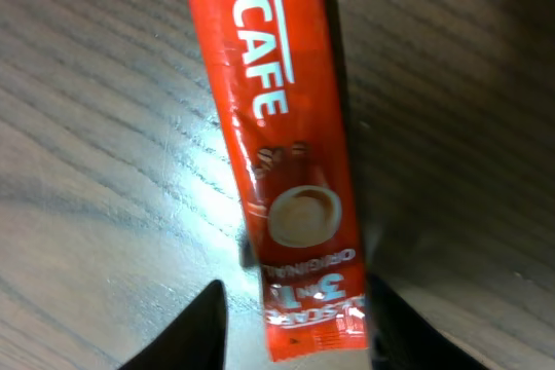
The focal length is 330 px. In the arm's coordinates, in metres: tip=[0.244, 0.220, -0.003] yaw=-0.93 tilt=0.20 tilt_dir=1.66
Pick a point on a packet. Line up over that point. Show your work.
Packet: at (263, 36)
Spot straight below the gripper: (286, 306)
Offset right in the image ≈ -0.004 m
Offset up in the image ≈ 0.070 m
Image right, in the arm's axes = (cos(yaw), sin(yaw)) = (cos(-0.93), sin(-0.93)) = (0.598, -0.802)
Image up, in the arm's axes = (-sin(yaw), cos(yaw)) = (0.802, 0.598)
Move = offset right × image right + offset up × image up = -0.004 × (0.598, -0.802) + 0.070 × (0.802, 0.598) = (0.054, 0.045) m
Target = tip + move = (0.244, 0.220) + (0.054, 0.045) = (0.298, 0.265) m
Length of the move = √(0.054² + 0.045²) = 0.070 m
Already lined up (within 0.02 m)? 0.070 ≥ 0.02, so no
